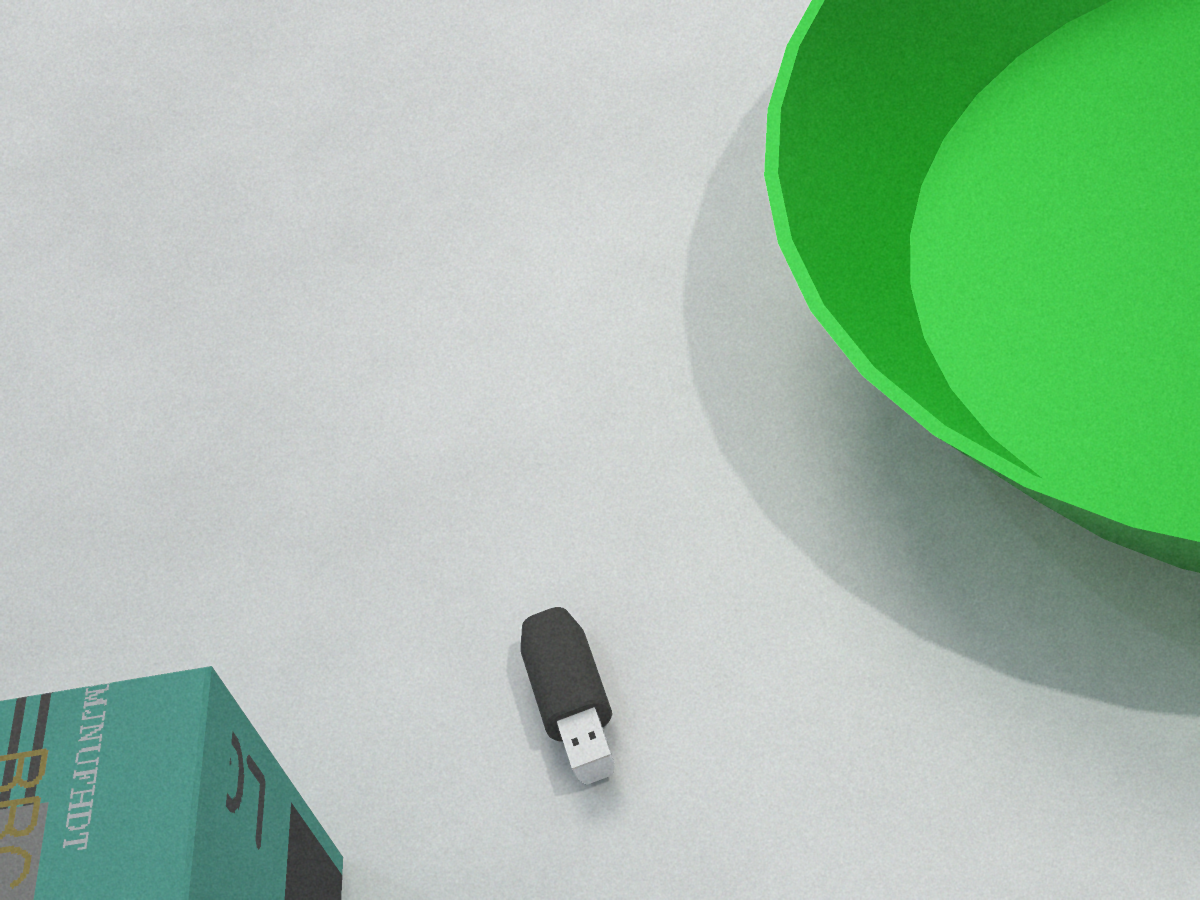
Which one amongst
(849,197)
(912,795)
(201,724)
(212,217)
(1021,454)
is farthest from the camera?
(212,217)

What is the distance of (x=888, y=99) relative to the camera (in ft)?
1.539

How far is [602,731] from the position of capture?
39.2 centimetres

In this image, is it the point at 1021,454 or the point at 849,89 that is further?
the point at 849,89

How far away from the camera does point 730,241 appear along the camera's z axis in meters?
0.481

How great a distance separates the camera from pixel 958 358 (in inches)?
17.22

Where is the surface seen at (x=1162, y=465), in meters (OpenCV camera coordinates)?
(0.115, 0.003, 0.408)

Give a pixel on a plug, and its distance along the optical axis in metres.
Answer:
(568, 690), 0.398 metres

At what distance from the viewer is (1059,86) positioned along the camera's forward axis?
483 millimetres

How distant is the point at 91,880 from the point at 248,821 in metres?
0.034

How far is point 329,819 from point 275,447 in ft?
0.340

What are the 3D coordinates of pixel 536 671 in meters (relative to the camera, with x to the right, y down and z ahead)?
(-0.013, 0.045, 0.403)

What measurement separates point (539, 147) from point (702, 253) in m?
0.063

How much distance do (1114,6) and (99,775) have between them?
1.028 feet

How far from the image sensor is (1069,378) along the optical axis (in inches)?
16.82

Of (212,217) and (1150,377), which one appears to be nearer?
(1150,377)

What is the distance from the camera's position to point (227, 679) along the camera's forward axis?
0.433m

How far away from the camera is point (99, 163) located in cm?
55.5
